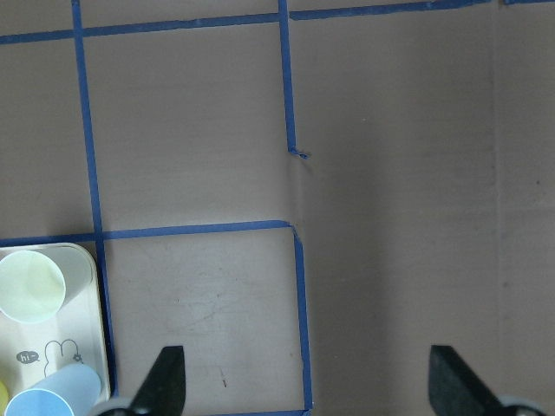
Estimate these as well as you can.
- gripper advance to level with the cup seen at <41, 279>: 32 centimetres
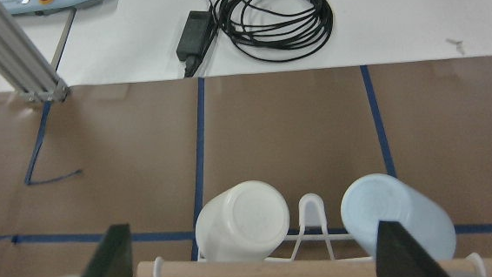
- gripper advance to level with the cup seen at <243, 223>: 16 centimetres
